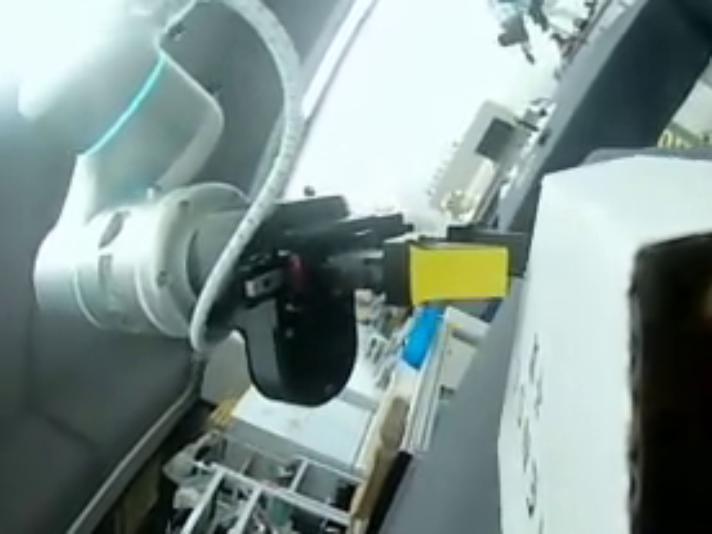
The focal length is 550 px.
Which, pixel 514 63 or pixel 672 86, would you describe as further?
pixel 514 63

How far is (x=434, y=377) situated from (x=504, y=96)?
3336 millimetres

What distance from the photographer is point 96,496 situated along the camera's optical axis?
337.0 cm

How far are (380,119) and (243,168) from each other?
1.238m

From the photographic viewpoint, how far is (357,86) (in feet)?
15.515

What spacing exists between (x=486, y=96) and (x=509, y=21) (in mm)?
2675

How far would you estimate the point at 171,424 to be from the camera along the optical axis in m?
4.519

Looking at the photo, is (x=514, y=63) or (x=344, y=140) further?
(x=344, y=140)

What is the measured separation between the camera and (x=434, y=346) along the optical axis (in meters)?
2.051

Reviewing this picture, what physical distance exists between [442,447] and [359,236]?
50.9 centimetres

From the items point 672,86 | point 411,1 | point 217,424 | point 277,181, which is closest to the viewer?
point 277,181

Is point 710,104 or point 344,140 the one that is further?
point 344,140

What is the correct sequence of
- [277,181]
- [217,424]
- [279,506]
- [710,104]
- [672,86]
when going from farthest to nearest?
1. [217,424]
2. [279,506]
3. [710,104]
4. [672,86]
5. [277,181]

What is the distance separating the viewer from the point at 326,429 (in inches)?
167.53

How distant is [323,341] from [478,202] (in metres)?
4.409

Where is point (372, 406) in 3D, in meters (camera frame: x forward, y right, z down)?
(4.689, 0.136, 1.211)

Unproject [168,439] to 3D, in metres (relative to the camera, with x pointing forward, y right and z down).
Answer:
(4.527, -1.751, 1.364)

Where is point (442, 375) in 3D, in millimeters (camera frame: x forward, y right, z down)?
(1903, 310, 389)

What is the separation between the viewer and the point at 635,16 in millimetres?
962

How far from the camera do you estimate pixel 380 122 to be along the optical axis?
15.612 feet

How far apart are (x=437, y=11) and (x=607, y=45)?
368.2cm

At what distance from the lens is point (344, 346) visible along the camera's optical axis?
0.299 m

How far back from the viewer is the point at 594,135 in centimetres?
102.8
